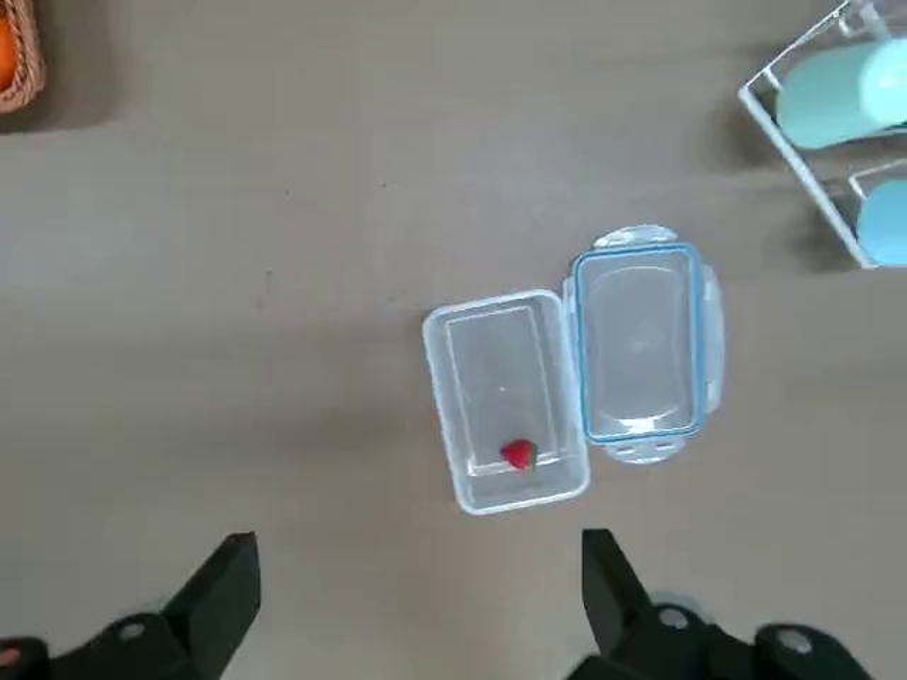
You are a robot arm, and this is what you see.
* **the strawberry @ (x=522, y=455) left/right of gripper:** right
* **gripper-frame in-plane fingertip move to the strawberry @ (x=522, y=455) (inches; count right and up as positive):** 3.0, -4.3
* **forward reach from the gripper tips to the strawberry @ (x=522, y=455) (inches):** 15.9
